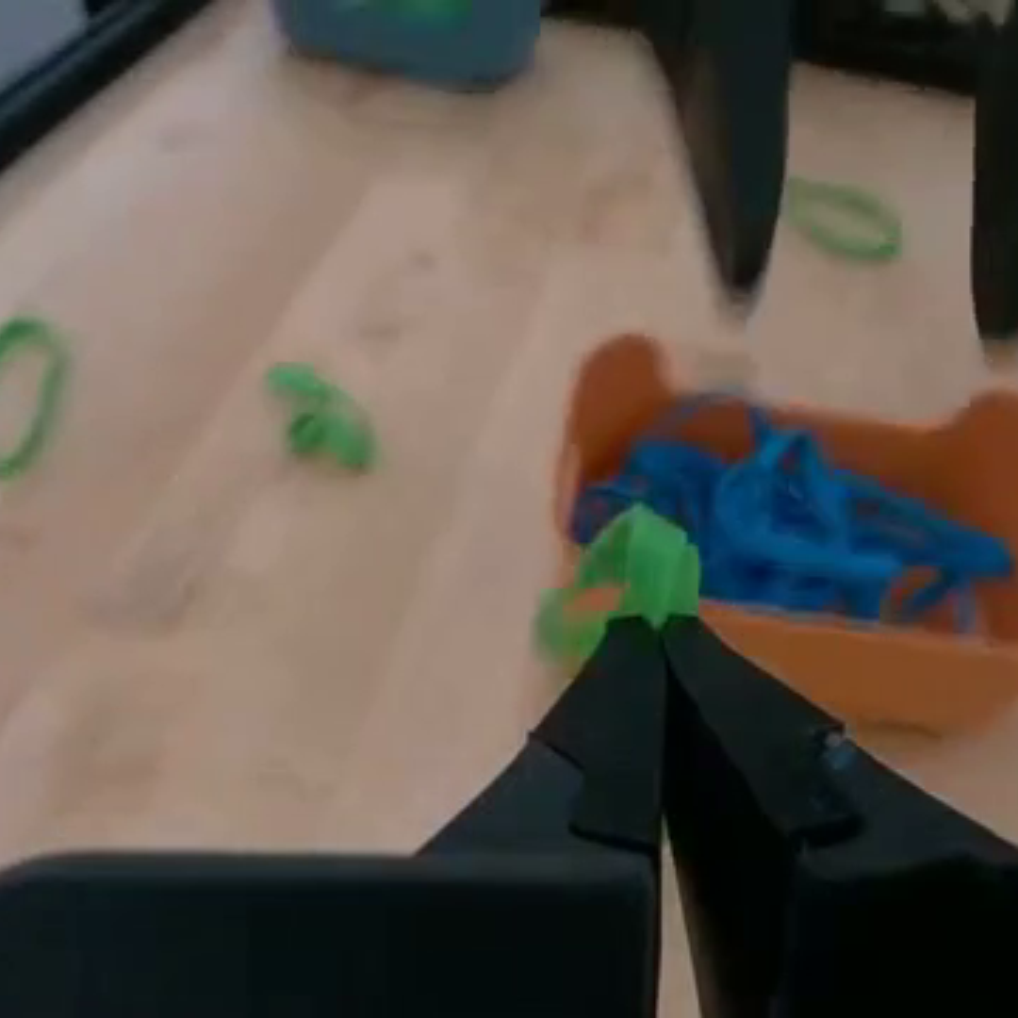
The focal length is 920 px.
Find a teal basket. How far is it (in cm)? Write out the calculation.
Pixel: (459, 43)
Endpoints: (295, 45), (533, 45)
Size in the image = 533 - 295 = 238 px
Real size: about 13.0 cm
Distance = focal length * real size / size in the image = 920 * 13.0 / 238 = 50.3 cm
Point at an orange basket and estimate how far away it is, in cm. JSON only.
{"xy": [993, 467], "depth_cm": 29.5}
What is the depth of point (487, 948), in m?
0.035
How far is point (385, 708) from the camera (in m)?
0.263
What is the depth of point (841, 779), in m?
0.067
